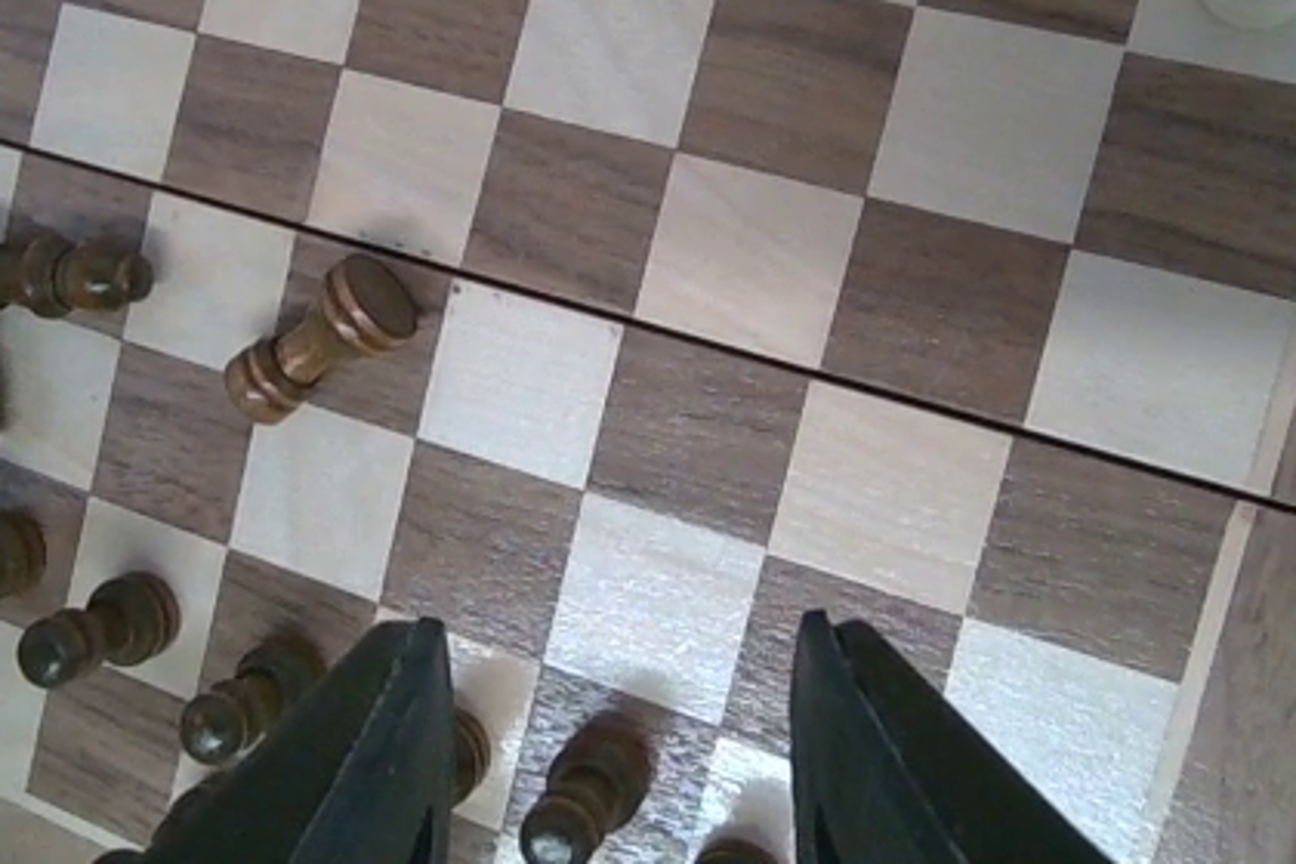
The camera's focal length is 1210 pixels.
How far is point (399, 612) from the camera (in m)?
0.205
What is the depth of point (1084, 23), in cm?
17.6
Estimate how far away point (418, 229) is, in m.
0.205
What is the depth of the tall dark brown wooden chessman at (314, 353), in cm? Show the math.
True span ≈ 3.4 cm
Edge pixels: (248, 414), (396, 279)
Span in pixels = sqrt((396 - 248)^2 + (414 - 279)^2) = 200 px
Distance from the camera = focal length * true span / span in pixels = 1210 * 3.4 / 200 = 20.6 cm
